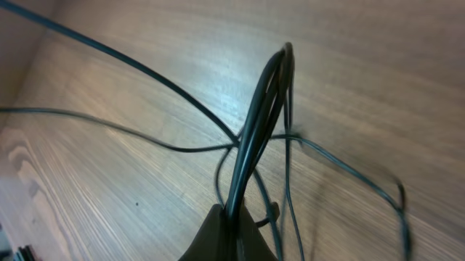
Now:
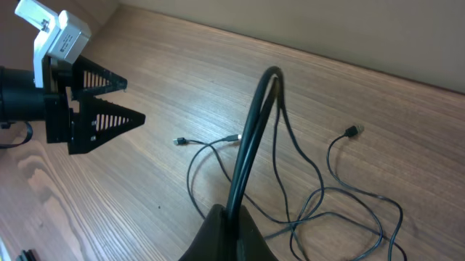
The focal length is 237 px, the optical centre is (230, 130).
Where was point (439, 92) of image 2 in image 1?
out of view
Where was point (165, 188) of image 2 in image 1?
[141, 181]
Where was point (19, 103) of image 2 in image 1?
out of view
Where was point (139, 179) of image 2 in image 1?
[115, 170]
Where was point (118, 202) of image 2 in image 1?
[97, 197]
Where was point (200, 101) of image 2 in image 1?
[172, 67]
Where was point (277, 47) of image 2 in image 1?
out of view
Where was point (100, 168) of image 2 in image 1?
[78, 158]
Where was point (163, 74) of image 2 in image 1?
[131, 37]
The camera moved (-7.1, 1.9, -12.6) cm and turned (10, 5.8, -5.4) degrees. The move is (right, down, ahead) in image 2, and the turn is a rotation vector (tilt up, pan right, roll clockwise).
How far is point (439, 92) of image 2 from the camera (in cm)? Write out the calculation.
In image 1: out of view, so can't triangulate
Depth ≈ 38.7 cm
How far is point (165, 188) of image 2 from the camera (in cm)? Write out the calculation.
In image 1: (141, 181)
Lens distortion: small
With the camera's turn undone = (141, 181) rotated by (-10, -5.8, 5.4) degrees = (100, 219)
Parallax in x = 100 - 165 = -65 px
Pixels from centre = 100 - 230 = -130 px
Depth = (focal length * move right - pixels from centre * move ahead) / parallax = (237 * (-7.1) - (-130) * (-12.6)) / (-65) = (-1682.7 - 1638) / (-65) = -3320.7 / (-65) = 51.1 cm
